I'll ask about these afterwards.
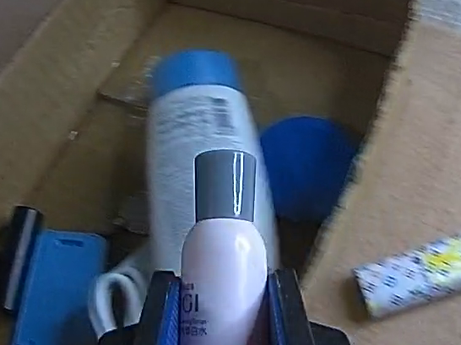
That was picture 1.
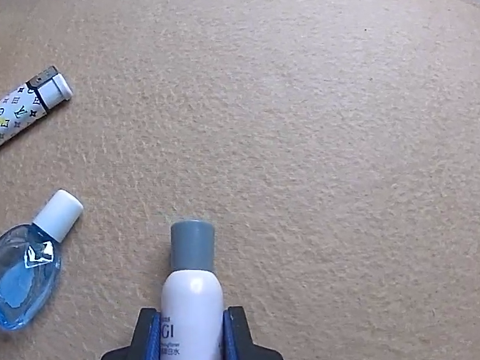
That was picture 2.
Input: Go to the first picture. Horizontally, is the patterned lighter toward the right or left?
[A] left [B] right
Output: [B]
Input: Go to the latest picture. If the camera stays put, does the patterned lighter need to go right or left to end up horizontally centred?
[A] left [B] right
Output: [B]
